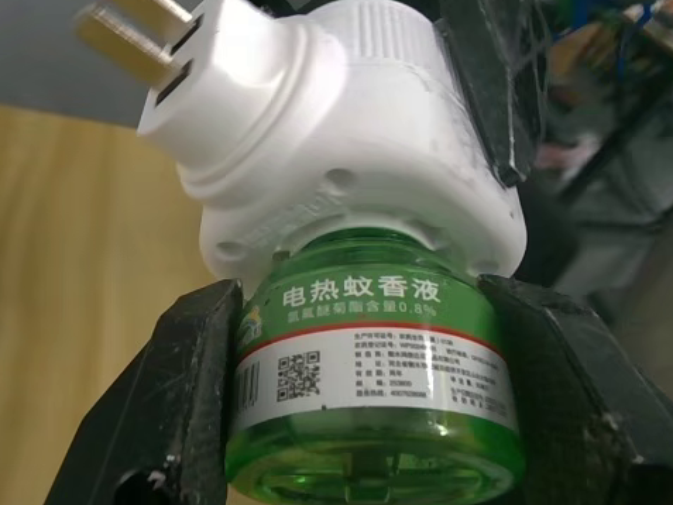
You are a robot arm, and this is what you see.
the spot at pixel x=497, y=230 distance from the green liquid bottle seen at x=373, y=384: 41mm
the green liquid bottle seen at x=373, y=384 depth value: 66mm
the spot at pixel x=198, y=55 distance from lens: 84mm
